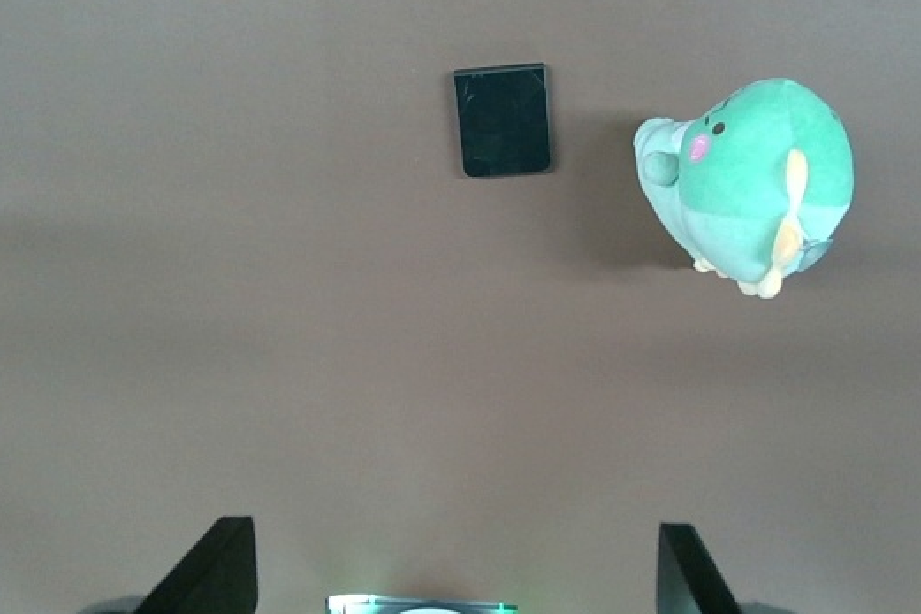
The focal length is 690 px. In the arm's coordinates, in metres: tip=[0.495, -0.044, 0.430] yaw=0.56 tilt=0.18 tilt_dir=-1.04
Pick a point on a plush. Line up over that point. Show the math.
Plush: at (748, 181)
Where the gripper would land: (491, 211)
Gap right in the picture ≈ 0.149 m
Gap up in the picture ≈ 0.049 m
Picture right, in the arm's axes = (cos(yaw), sin(yaw)) = (cos(0.56), sin(0.56)) = (0.847, 0.531)
Picture up, in the arm's axes = (-sin(yaw), cos(yaw)) = (-0.531, 0.847)
Move = gap right × picture right + gap up × picture up = 0.149 × (0.847, 0.531) + 0.049 × (-0.531, 0.847) = (0.100, 0.121) m
New position = tip + move = (0.495, -0.044) + (0.100, 0.121) = (0.595, 0.077) m
Length of the move = √(0.100² + 0.121²) = 0.157 m
Already lined up (within 0.02 m)? 0.157 ≥ 0.02, so no
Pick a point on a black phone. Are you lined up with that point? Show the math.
Black phone: at (501, 99)
Where the gripper would land: (491, 211)
Gap right in the picture ≈ 0.009 m
Gap up in the picture ≈ 0.091 m
Picture right, in the arm's axes = (cos(yaw), sin(yaw)) = (cos(0.56), sin(0.56)) = (0.847, 0.531)
Picture up, in the arm's axes = (-sin(yaw), cos(yaw)) = (-0.531, 0.847)
Move = gap right × picture right + gap up × picture up = 0.009 × (0.847, 0.531) + 0.091 × (-0.531, 0.847) = (-0.041, 0.082) m
New position = tip + move = (0.495, -0.044) + (-0.041, 0.082) = (0.454, 0.038) m
Length of the move = √((-0.041)² + 0.082²) = 0.092 m
Lined up (within 0.02 m)? 0.092 ≥ 0.02, so no
